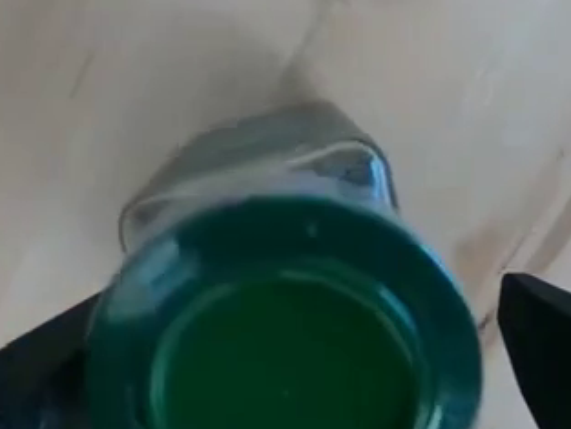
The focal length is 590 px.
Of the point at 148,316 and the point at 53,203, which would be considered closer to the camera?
the point at 148,316

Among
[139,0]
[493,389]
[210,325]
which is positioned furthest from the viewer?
[493,389]

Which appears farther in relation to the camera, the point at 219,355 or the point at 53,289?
the point at 53,289

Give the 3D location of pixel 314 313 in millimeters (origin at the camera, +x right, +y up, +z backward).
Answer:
(3, -10, -62)

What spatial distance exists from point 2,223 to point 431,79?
5.11 inches

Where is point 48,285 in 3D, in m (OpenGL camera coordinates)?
(-0.071, -0.021, -0.176)

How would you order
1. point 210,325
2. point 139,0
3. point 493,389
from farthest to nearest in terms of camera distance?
1. point 493,389
2. point 139,0
3. point 210,325

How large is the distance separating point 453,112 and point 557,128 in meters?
0.030

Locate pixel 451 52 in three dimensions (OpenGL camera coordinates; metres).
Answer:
(0.046, 0.045, -0.161)

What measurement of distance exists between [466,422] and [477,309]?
119 millimetres

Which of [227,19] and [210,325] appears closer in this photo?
[210,325]

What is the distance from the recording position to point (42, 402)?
2.57 inches

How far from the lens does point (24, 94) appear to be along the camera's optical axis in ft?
0.532

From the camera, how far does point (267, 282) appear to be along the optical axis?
2.43 inches

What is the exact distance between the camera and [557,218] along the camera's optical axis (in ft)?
0.570

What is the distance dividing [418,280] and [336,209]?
0.038 feet

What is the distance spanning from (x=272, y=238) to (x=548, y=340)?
0.174 ft

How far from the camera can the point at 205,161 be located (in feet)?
0.499

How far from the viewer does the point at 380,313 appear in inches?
2.46

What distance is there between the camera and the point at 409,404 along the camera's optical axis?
0.211 ft

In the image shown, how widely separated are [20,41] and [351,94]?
0.092 meters

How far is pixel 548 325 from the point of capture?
0.297 feet

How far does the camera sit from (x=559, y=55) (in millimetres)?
162
